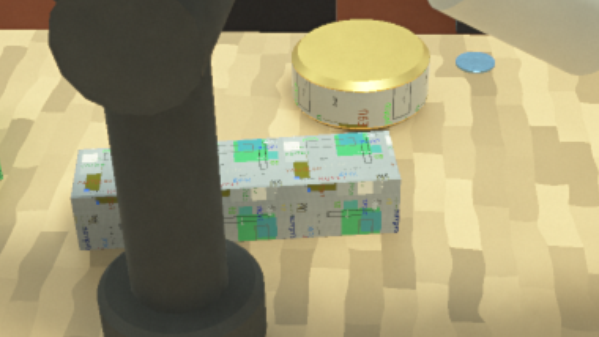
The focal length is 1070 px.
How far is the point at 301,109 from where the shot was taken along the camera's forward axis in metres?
0.663

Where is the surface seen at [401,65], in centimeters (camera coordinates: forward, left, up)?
(64.6, -6.0, 6.2)

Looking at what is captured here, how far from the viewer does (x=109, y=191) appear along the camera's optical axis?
547 mm

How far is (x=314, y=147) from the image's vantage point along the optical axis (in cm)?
57.6

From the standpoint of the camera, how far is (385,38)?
0.673 meters

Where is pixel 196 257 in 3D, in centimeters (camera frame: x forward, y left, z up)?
(46.0, 4.5, -3.9)

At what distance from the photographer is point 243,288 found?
48.9cm

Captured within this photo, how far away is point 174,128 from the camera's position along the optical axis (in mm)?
419

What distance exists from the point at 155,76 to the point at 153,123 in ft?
0.100

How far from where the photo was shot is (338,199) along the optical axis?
557 millimetres

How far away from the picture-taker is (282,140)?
58.1 centimetres

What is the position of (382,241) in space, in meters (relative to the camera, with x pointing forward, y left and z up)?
(0.569, -0.043, -0.039)

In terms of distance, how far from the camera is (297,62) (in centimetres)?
65.6
